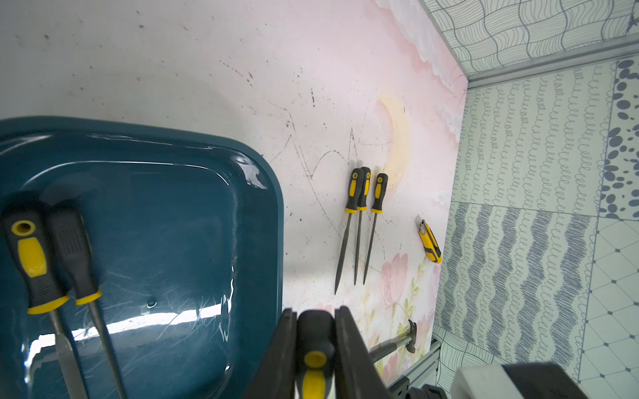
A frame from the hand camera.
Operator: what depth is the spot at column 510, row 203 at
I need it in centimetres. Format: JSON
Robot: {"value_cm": 58.5}
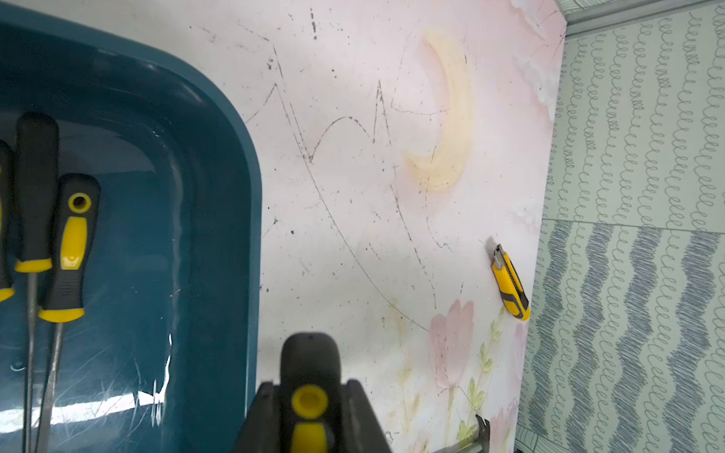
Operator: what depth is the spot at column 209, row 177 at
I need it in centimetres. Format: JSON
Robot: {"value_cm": 16.3}
